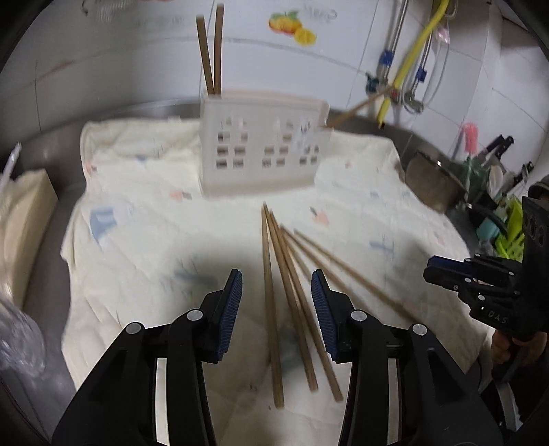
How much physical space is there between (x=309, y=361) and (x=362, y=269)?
13.5 cm

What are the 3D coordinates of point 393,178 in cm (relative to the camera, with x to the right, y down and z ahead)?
(29.8, -10.9, 47.5)

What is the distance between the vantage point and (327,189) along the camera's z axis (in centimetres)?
36.4

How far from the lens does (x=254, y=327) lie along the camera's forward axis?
0.17 m

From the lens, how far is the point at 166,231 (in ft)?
0.74

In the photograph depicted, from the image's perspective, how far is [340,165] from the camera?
17.61 inches

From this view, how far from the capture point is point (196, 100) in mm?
281

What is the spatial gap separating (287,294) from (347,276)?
8.0 centimetres

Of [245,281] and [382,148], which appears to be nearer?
[245,281]

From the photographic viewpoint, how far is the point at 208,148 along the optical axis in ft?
0.78

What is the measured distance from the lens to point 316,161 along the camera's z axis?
12.76 inches

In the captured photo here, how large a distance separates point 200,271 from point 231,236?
60 millimetres

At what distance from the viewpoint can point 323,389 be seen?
13.8cm

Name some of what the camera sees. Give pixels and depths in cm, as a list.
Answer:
- white utensil holder [261, 144]: 25.6 cm
- quilted cloth [137, 223]: 22.1 cm

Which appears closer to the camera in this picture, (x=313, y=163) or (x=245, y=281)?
(x=245, y=281)

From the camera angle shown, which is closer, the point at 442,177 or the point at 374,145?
the point at 442,177

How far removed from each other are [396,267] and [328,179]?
20.8 cm

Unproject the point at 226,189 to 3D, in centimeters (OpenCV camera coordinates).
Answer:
(-7.0, -4.5, 28.8)
